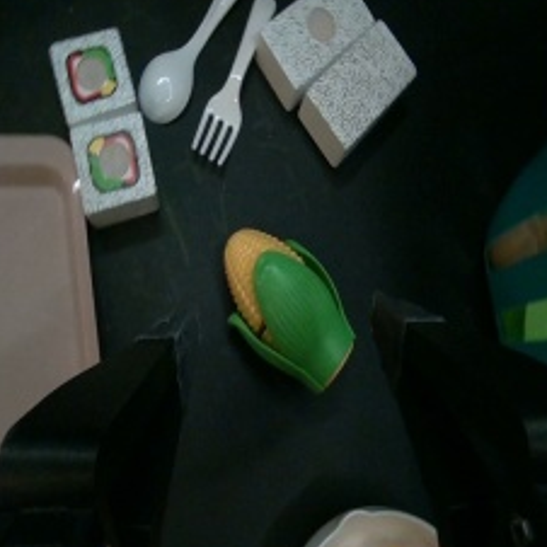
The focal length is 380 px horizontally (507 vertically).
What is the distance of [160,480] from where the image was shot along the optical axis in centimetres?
10.7

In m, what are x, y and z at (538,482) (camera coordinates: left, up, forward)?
(-0.050, -0.030, 0.072)

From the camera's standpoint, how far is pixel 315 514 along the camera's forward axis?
0.673 feet

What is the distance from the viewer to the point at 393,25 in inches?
10.76

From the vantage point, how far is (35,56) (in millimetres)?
217

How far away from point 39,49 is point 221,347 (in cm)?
16.9

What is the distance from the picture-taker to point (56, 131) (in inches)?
8.31

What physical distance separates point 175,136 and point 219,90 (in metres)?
0.04

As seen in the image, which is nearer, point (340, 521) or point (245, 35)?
point (340, 521)

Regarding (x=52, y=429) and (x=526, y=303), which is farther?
(x=526, y=303)

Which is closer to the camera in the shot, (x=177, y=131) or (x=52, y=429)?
(x=52, y=429)

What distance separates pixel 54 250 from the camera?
19.7cm

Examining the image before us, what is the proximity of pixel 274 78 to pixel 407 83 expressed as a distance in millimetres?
84

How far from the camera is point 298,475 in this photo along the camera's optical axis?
0.21 metres

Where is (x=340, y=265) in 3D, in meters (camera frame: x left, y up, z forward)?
(-0.040, 0.004, 0.232)

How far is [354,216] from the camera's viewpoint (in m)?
0.24

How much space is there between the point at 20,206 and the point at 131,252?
0.06 metres
